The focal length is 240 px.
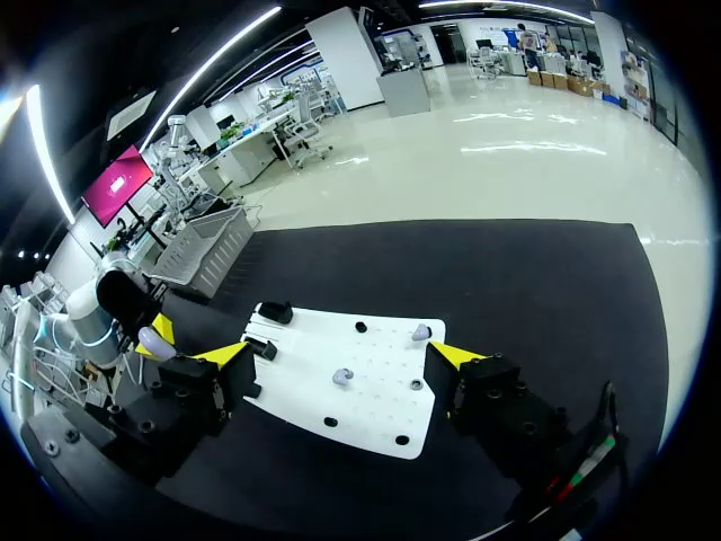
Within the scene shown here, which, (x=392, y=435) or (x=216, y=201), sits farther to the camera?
(x=216, y=201)

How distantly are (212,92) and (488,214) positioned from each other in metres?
7.230

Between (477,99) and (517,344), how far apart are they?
4417mm

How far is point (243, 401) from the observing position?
27.4cm

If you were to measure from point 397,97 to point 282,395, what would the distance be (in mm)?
3977

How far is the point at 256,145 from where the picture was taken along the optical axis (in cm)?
361.8

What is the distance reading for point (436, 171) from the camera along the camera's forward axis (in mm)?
1837

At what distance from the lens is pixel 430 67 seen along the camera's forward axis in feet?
15.432

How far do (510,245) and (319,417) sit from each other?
337 millimetres

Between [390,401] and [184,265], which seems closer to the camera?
[390,401]

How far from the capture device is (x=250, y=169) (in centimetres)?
362.7

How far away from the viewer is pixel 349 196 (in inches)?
82.14

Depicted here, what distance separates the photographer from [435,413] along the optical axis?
0.191 m

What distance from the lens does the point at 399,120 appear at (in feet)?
10.316

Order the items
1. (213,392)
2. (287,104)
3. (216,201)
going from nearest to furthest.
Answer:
(213,392) < (216,201) < (287,104)

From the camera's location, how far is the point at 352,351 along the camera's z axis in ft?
0.894

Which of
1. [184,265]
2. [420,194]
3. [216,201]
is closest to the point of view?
[184,265]

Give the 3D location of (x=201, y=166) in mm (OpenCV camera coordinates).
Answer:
(-2704, -1800, 3561)

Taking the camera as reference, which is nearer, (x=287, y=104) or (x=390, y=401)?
(x=390, y=401)

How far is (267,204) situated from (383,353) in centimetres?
277.2

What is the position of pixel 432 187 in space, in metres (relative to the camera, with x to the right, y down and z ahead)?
(0.666, -0.592, 1.723)

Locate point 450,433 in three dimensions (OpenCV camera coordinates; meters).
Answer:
(0.100, 0.166, 0.172)

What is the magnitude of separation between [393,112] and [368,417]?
4.031 m
